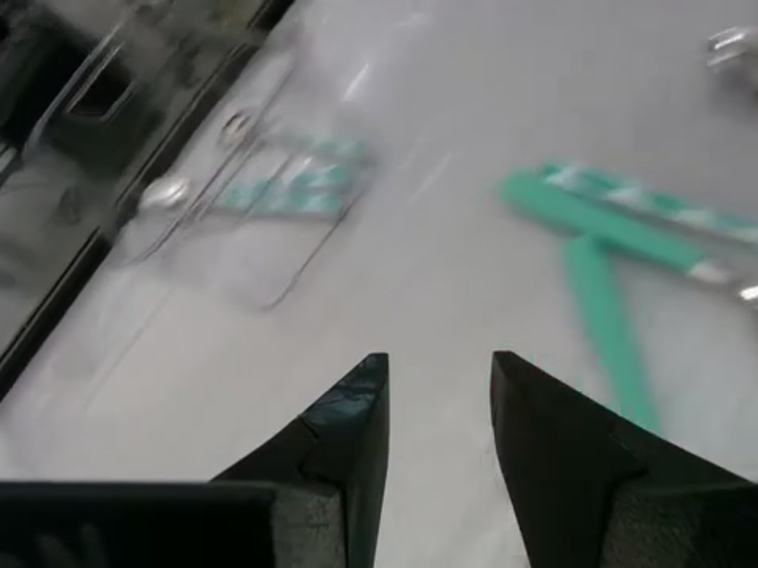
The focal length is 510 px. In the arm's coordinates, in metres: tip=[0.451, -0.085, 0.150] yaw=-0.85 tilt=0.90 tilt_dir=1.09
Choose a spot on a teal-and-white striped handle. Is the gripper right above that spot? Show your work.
Teal-and-white striped handle: pixel (589, 182)
Spot straight below the gripper: (548, 466)
Gap right in the picture ~ 0.043 m
Gap up in the picture ~ 0.139 m
Picture right, in the arm's axes = (cos(yaw), sin(yaw)) = (cos(-0.85), sin(-0.85)) = (0.660, -0.751)
Picture up, in the arm's axes = (-sin(yaw), cos(yaw)) = (0.751, 0.660)
Move = gap right * picture right + gap up * picture up = 0.043 * (0.660, -0.751) + 0.139 * (0.751, 0.660) = (0.133, 0.059) m
New position = tip + move = (0.451, -0.085) + (0.133, 0.059) = (0.584, -0.026) m
Distance to move = sqrt(0.133**2 + 0.059**2) = 0.145 m
Lined up (within 0.02 m)? 0.145 >= 0.02, so no
